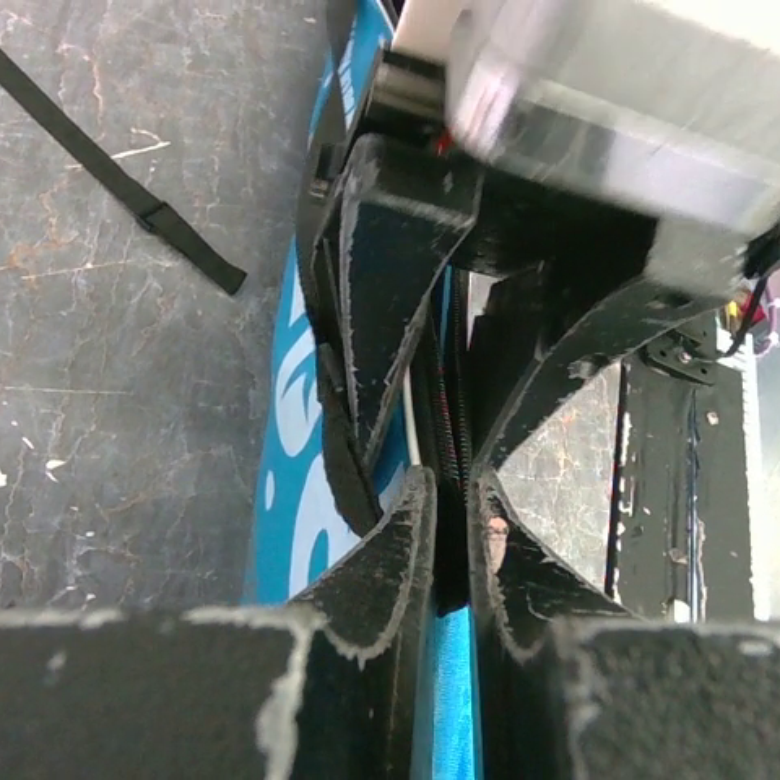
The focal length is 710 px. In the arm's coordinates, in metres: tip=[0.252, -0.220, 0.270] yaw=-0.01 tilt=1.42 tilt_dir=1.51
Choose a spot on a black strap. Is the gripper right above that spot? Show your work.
Black strap: pixel (156, 215)
Going straight down, the gripper lands at: (453, 479)
Offset right in the picture ≈ -0.117 m
Offset up in the picture ≈ 0.266 m
Picture right, in the arm's axes = (cos(yaw), sin(yaw)) = (cos(-0.01), sin(-0.01)) = (1.000, -0.010)
Picture up, in the arm's axes = (-sin(yaw), cos(yaw)) = (0.010, 1.000)
Move = offset right × picture right + offset up × picture up = -0.117 × (1.000, -0.010) + 0.266 × (0.010, 1.000) = (-0.114, 0.267) m
Goal = tip + move = (0.252, -0.220) + (-0.114, 0.267) = (0.138, 0.047) m
Length of the move = √((-0.114)² + 0.267²) = 0.290 m
Lined up (within 0.02 m)? 0.290 ≥ 0.02, so no
